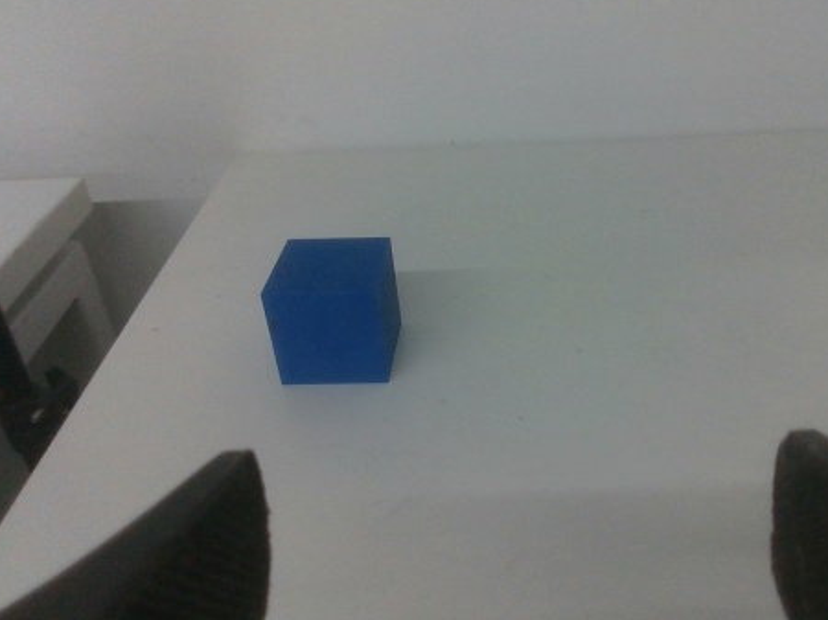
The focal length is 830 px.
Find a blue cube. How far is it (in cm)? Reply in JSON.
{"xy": [330, 289], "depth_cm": 36.4}
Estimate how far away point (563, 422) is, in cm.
36.4
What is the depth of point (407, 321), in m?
0.44
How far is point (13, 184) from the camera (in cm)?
60.3
